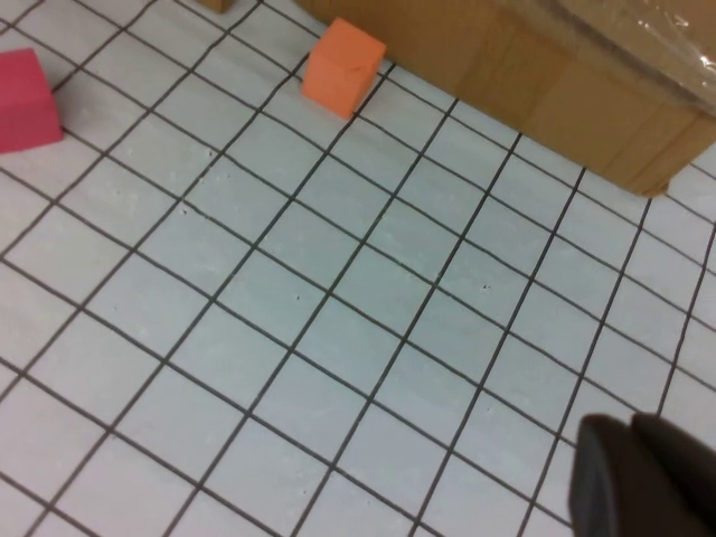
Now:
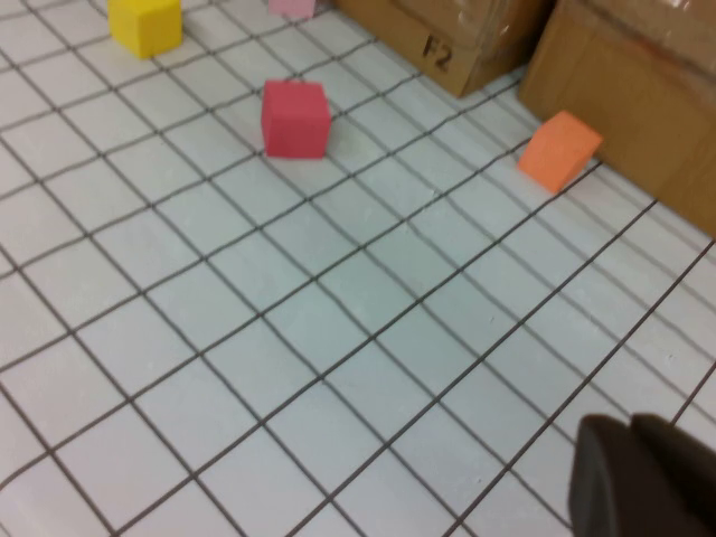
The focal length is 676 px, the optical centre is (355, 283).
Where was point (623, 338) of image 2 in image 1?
[437, 278]
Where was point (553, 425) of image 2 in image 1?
[374, 404]
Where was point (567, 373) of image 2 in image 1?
[384, 336]
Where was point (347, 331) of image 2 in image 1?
[136, 362]
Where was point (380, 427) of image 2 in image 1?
[189, 470]
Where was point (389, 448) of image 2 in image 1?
[203, 489]
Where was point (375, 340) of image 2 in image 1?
[168, 363]
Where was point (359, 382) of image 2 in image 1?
[157, 419]
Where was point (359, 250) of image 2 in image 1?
[131, 253]
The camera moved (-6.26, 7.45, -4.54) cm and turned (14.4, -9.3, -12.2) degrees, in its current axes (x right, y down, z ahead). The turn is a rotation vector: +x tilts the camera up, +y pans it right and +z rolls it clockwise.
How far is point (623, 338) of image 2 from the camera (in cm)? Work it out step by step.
Same point in image 1: (437, 278)
Lens distortion: small
Corrected for the turn = (437, 278) rotated by (-14.4, 9.3, 12.2) degrees = (536, 484)
Parallax in y = 484 - 338 = 146 px
Pixels from centre = 484 - 283 = 201 px
Depth = (focal length * move down - pixels from centre * move ahead) / parallax = (676 * 7.45 - 201 * (-4.54)) / 146 = (5036.2 - (-912.54)) / 146 = 5948.74 / 146 = 40.7 cm
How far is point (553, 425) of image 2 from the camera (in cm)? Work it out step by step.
Same point in image 1: (374, 404)
Lens distortion: small
Corrected for the turn = (374, 404) rotated by (-14.4, 9.3, 12.2) degrees = (443, 608)
Parallax in y = 608 - 425 = 183 px
Pixels from centre = 608 - 283 = 325 px
Depth = (focal length * move down - pixels from centre * move ahead) / parallax = (676 * 7.45 - 325 * (-4.54)) / 183 = (5036.2 - (-1475.5)) / 183 = 6511.7 / 183 = 35.6 cm
